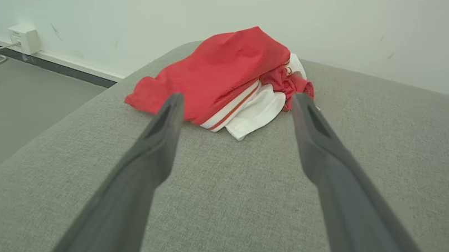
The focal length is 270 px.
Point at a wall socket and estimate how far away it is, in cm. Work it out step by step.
Position in the image: (23, 33)
Endpoints: (19, 24), (29, 54)
Apparent span = sqrt((29 - 19)^2 + (54 - 24)^2) = 32 px
Real span: about 10.6 cm
Depth = focal length * real span / apparent span = 270 * 10.6 / 32 = 89.4 cm
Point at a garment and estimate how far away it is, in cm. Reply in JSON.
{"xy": [238, 79], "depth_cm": 31.3}
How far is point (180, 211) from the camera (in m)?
0.233
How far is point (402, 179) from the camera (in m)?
0.274
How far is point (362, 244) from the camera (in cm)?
5.7
